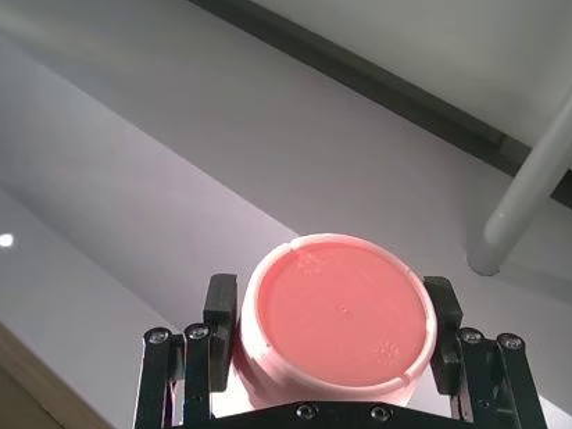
- Which one is farther, camera-wise: point (x=510, y=229) or point (x=161, y=57)?
- point (x=161, y=57)
- How much larger is the depth of point (x=29, y=225) than that of point (x=561, y=426)? A rough figure will do.
- 30 in
- Quick sanity check: point (x=243, y=34) more than 60 in out from the camera? Answer yes or no.
- no
- Looking at this photo, would you say point (x=396, y=240) is nearer to the camera than point (x=93, y=349)? Answer yes or no.
- yes
- How far apart are point (x=561, y=426) and point (x=161, y=57) in real space, point to point? A rough figure will do.
- 35 in
- What's the distance between point (x=396, y=240) and point (x=93, y=349)? A rough figure will do.
- 30 in
